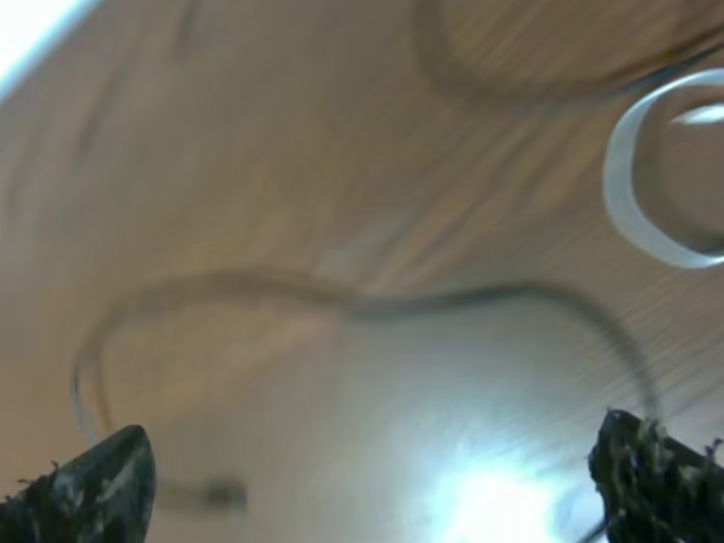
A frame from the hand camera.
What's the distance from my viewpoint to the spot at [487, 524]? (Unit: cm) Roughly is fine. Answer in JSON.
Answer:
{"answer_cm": 39}
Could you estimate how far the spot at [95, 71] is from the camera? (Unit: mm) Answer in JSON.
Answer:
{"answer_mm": 464}
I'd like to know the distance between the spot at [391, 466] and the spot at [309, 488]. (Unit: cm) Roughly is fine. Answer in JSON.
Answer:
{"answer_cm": 7}
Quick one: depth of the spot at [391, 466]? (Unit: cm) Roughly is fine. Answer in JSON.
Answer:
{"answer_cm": 41}
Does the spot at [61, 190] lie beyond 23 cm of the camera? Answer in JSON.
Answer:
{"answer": true}
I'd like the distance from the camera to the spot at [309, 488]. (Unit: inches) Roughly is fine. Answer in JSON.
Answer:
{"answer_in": 17}
